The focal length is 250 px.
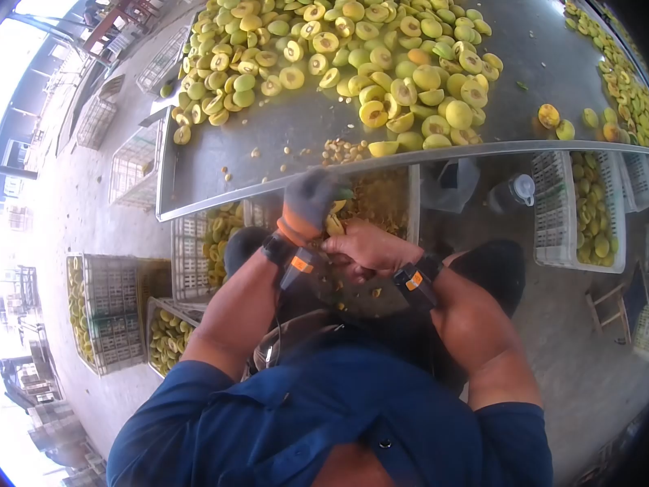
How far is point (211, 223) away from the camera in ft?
3.164

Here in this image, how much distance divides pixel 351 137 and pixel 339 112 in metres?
0.072

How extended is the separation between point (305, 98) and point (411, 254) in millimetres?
451

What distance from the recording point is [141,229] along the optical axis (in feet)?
3.834

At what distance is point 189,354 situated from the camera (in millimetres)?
291

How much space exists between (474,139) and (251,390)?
56.5cm

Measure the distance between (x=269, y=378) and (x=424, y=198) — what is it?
80.7 centimetres

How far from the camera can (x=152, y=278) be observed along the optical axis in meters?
0.889

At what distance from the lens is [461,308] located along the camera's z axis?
0.974ft

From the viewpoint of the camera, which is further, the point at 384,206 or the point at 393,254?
the point at 384,206

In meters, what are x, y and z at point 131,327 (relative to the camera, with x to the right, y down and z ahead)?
(-0.777, 0.348, 0.752)

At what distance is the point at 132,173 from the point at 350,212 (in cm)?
130.9

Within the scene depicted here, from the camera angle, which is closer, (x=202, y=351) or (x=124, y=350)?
(x=202, y=351)

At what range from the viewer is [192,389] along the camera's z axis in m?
0.200

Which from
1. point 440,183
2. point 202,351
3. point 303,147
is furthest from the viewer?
point 440,183

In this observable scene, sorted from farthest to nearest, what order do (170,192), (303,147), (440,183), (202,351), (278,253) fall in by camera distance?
(440,183)
(170,192)
(303,147)
(278,253)
(202,351)

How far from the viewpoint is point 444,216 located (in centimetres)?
87.0

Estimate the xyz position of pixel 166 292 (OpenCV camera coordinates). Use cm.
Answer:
(-70.2, 22.3, 94.3)

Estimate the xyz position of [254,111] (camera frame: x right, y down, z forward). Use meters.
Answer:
(-0.182, -0.354, 0.586)

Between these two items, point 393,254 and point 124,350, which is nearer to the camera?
point 393,254

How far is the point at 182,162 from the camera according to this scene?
63.8 centimetres

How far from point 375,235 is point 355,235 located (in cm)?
2.9

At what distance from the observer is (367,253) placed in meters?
0.345
